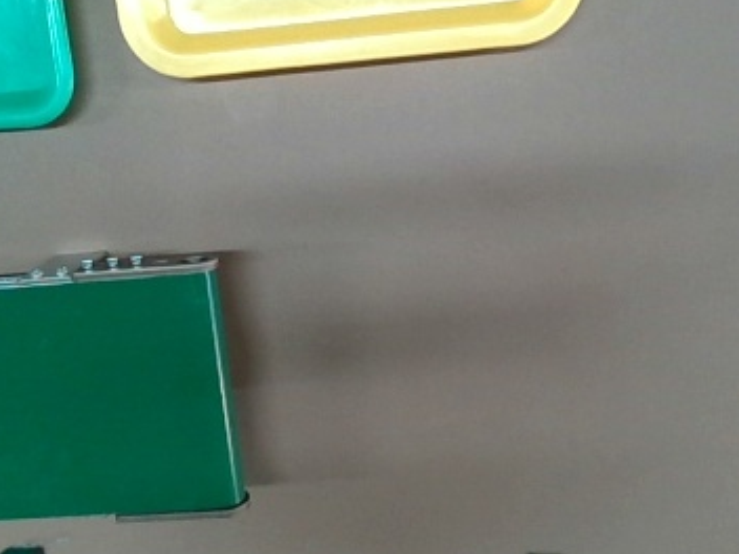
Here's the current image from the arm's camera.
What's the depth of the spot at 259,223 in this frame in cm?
About 52.0 cm from the camera.
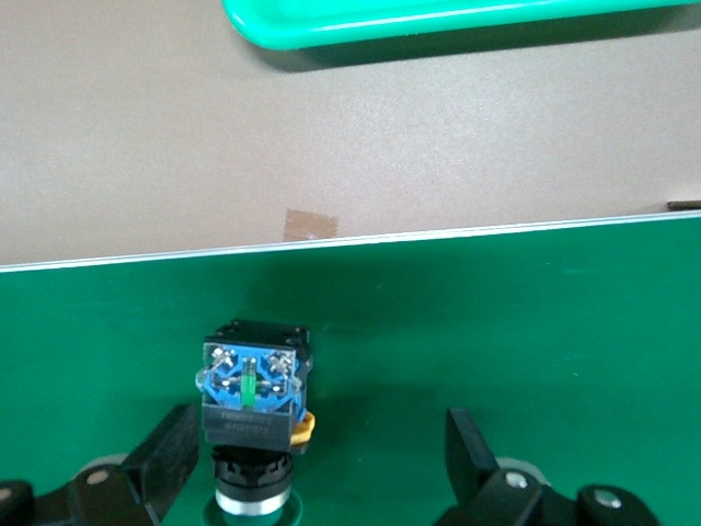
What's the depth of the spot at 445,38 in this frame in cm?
About 21.3 cm from the camera.
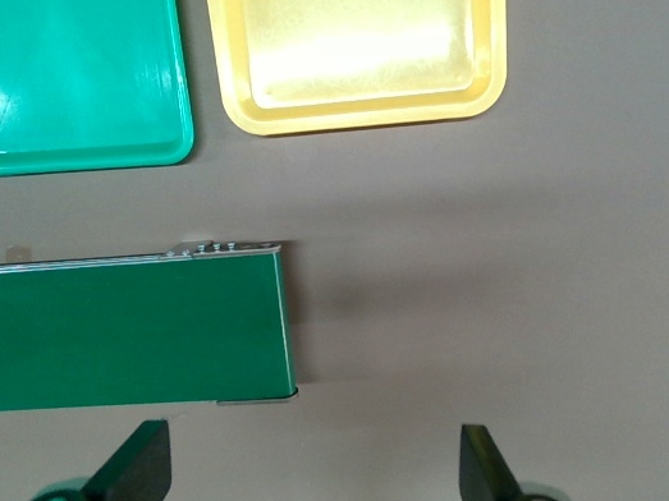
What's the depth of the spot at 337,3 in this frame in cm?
About 46.7 cm from the camera.
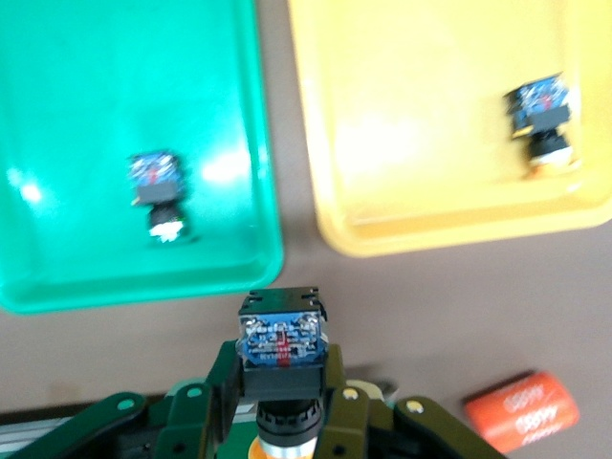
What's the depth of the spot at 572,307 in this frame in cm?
About 34.7 cm from the camera.
